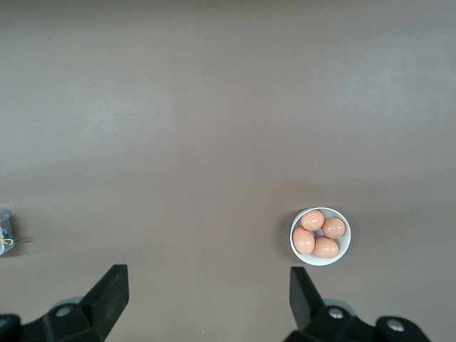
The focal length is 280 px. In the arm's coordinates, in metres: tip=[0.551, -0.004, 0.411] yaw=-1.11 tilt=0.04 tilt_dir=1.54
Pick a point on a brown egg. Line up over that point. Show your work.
Brown egg: at (326, 249)
Spot straight below the gripper: (229, 181)
Offset right in the image ≈ 0.189 m
Offset up in the image ≈ -0.127 m
Image right, in the arm's axes = (cos(yaw), sin(yaw)) = (cos(-1.11), sin(-1.11)) = (0.445, -0.896)
Image up, in the arm's axes = (-sin(yaw), cos(yaw)) = (0.896, 0.445)
Move = offset right × image right + offset up × image up = 0.189 × (0.445, -0.896) + (-0.127) × (0.896, 0.445) = (-0.030, -0.226) m
Goal = tip + move = (0.551, -0.004) + (-0.030, -0.226) = (0.521, -0.230) m
Length of the move = √((-0.030)² + (-0.226)²) = 0.228 m
Lined up before moving (within 0.02 m)? 0.228 ≥ 0.02, so no
